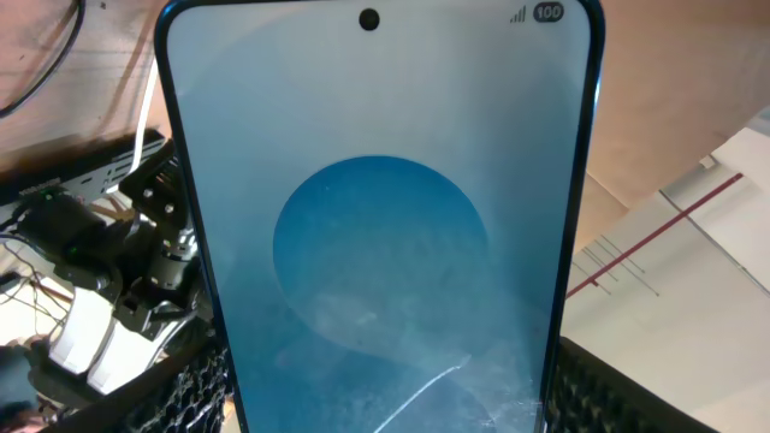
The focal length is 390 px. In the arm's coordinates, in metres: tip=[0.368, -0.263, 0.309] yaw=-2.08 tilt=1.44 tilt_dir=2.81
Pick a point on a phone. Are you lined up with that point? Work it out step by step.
Phone: pixel (379, 241)
Going straight down, the gripper lands at: (383, 355)
Error right in the image ≈ 0.025 m
Error up in the image ≈ 0.007 m
Image right, in the arm's axes = (cos(yaw), sin(yaw)) = (cos(-2.08), sin(-2.08)) = (-0.487, -0.873)
Image up, in the arm's axes = (-sin(yaw), cos(yaw)) = (0.873, -0.487)
Move = error right × image right + error up × image up = 0.025 × (-0.487, -0.873) + 0.007 × (0.873, -0.487) = (-0.006, -0.025) m
Goal = tip + move = (0.368, -0.263) + (-0.006, -0.025) = (0.362, -0.288) m
Distance to move = √((-0.006)² + (-0.025)²) = 0.026 m
Lined up (within 0.02 m)? 0.026 ≥ 0.02, so no
